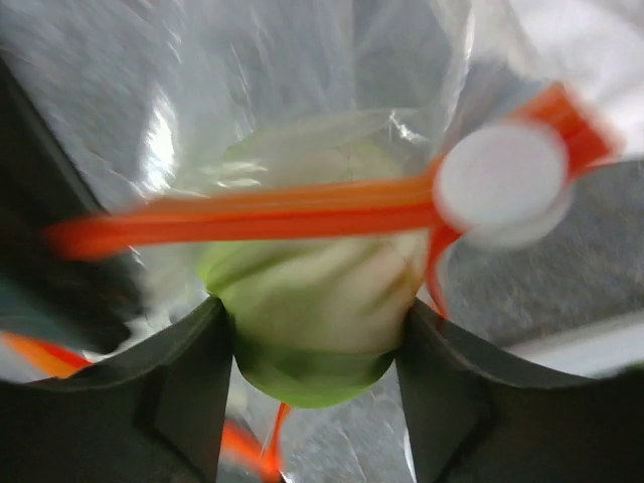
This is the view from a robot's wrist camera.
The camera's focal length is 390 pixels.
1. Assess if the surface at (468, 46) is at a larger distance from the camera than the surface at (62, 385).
Yes
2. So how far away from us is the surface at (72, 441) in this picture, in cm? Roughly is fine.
About 5 centimeters from the camera.
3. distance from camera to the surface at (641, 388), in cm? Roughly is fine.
Depth: 4 centimeters.
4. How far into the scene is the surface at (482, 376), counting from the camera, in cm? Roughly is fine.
7 centimeters, roughly.
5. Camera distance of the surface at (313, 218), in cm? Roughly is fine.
Around 7 centimeters.
